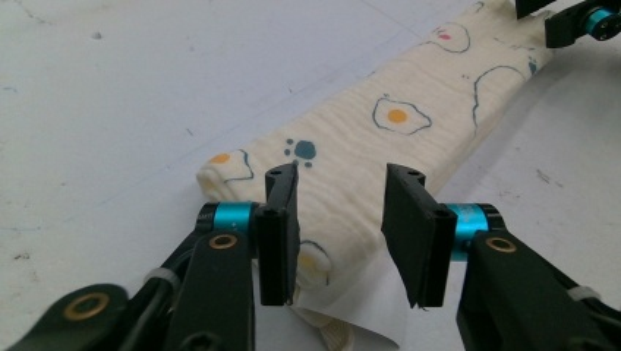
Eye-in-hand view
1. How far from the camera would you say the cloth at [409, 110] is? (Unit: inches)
It's 6.6 in away.
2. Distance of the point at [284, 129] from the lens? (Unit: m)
0.152 m from the camera.
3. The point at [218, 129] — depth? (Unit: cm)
Maybe 17.2 cm.
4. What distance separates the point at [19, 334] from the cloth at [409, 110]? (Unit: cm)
approx 18.5 cm
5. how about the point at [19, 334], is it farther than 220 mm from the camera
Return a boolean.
false
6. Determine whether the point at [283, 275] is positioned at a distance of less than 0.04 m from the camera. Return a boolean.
false
